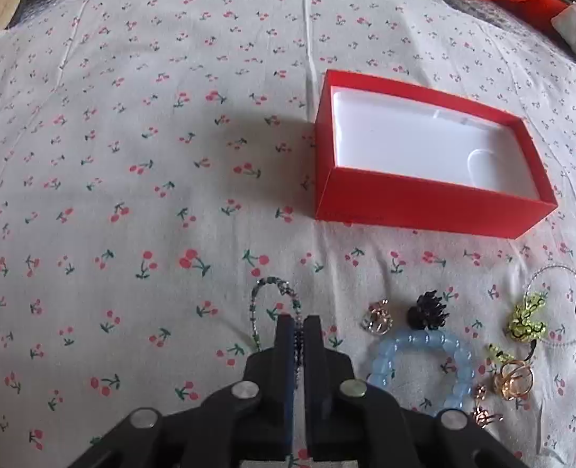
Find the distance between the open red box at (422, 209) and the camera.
19.7 centimeters.
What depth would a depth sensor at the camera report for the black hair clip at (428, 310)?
17.6 centimeters.
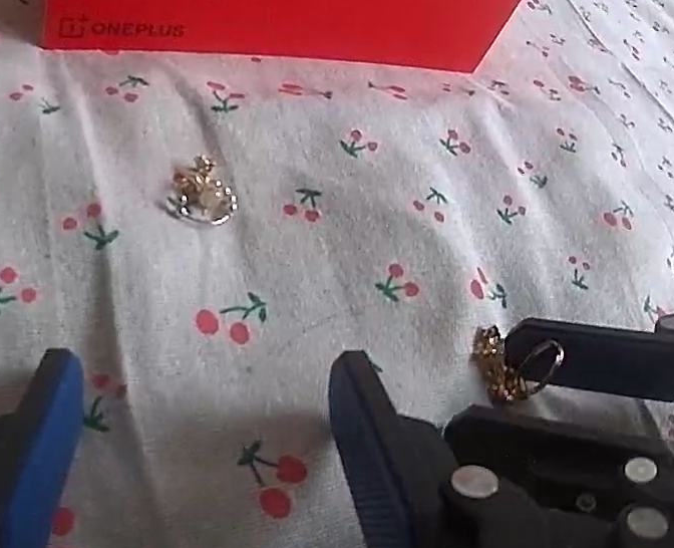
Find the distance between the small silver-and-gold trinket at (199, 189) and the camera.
15.6 centimeters.
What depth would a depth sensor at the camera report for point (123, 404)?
11.5 centimeters.
